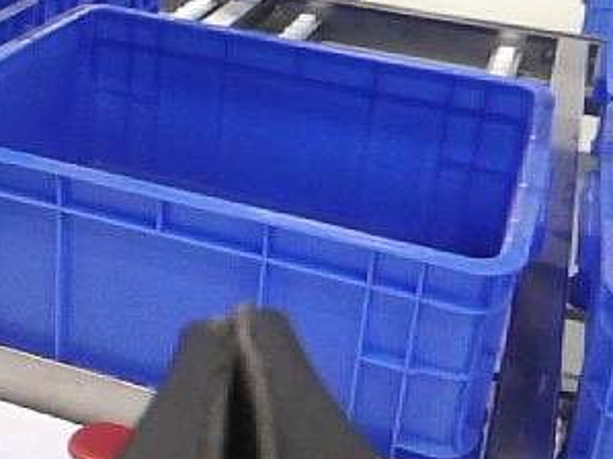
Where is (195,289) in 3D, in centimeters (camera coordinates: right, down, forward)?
(-6.9, 3.8, 63.4)

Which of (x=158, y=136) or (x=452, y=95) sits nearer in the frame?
(x=452, y=95)

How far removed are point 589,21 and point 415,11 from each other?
424mm

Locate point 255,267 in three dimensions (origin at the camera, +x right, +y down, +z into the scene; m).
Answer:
(-0.031, 0.023, 0.612)

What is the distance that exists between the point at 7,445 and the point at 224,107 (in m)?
0.372

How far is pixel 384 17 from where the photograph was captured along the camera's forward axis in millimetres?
1498

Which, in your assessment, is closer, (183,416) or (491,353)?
(183,416)

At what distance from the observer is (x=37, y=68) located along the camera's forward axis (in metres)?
0.827

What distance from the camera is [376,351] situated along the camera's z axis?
616 mm

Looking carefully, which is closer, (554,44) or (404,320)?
(404,320)

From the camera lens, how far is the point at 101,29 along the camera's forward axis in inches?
35.48

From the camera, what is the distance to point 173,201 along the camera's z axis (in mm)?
605

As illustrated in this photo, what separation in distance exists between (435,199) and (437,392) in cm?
29.5

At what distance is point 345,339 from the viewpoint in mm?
618

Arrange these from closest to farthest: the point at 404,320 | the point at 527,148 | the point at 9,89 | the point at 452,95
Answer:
the point at 404,320 < the point at 527,148 < the point at 9,89 < the point at 452,95

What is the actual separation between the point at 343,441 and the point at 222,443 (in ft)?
0.034

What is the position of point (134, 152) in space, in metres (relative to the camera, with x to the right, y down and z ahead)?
(-0.163, -0.072, 0.944)

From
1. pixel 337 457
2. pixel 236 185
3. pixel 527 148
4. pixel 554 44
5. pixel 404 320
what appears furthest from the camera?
pixel 554 44

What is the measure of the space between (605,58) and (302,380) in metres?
0.897

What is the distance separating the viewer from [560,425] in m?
0.694

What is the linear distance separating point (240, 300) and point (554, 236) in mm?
396

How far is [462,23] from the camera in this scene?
1.484m

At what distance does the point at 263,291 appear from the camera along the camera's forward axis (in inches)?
24.37
